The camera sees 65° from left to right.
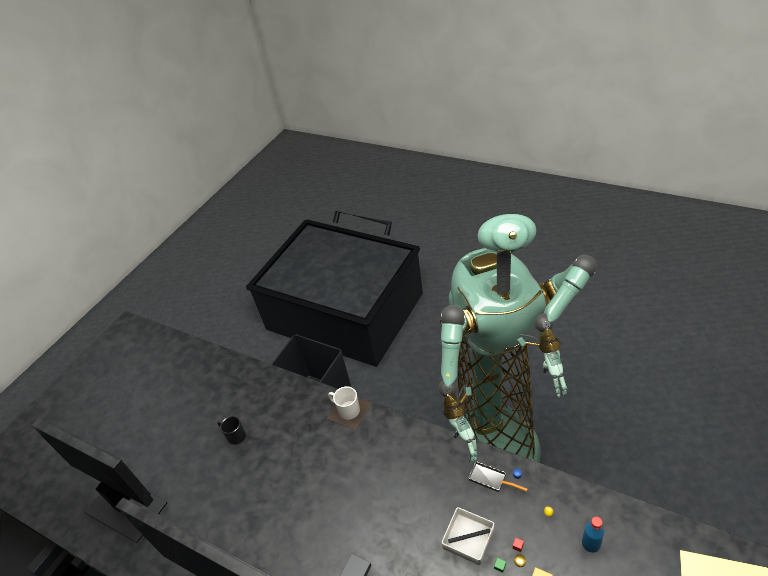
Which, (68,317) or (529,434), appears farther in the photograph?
(68,317)

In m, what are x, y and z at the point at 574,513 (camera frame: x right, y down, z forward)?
(0.615, 0.728, 1.963)

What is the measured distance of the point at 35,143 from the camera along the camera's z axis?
346.6 centimetres

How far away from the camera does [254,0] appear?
465.7 cm

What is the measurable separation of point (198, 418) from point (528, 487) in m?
1.29

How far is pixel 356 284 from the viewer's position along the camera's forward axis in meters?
3.38

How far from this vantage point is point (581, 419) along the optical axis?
3.03 metres

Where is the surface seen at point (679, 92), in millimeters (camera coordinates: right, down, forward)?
(1780, -1178, 3665)

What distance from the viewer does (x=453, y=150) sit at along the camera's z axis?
474.8 cm

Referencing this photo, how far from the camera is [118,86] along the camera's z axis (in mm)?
3852

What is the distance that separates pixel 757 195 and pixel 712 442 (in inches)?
73.25

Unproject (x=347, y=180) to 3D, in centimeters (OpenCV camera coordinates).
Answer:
(-28.6, -84.1, 476.0)

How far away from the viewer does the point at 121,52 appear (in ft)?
12.50

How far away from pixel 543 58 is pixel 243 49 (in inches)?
91.32

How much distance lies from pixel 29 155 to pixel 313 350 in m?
1.98

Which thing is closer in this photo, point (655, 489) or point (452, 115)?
point (655, 489)

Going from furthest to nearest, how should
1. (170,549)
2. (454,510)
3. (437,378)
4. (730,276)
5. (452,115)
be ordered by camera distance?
1. (452,115)
2. (730,276)
3. (437,378)
4. (454,510)
5. (170,549)

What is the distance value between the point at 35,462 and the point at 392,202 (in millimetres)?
2863

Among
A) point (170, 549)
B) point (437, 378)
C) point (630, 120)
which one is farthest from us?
point (630, 120)

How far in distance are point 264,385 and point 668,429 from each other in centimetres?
193.0

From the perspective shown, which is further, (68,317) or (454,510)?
(68,317)

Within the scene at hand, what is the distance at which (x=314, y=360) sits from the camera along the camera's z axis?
10.768 ft

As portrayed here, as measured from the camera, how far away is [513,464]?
211.0cm
